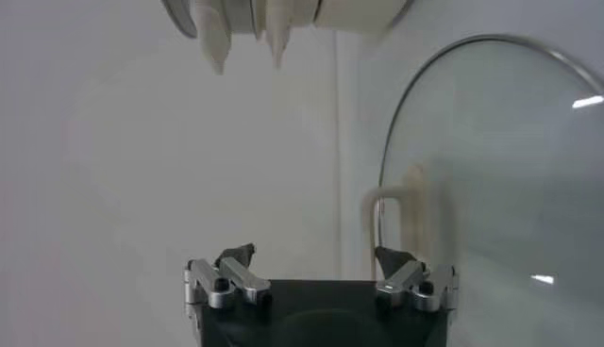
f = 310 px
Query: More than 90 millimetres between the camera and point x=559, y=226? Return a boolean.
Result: true
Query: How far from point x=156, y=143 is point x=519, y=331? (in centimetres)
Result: 61.0 centimetres
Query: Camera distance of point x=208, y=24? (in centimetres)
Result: 25.2 centimetres
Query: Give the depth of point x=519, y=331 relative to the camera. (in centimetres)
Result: 19.0 centimetres
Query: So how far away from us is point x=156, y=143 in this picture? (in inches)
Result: 23.7 inches
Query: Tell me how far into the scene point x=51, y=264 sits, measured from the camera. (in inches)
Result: 24.0 inches
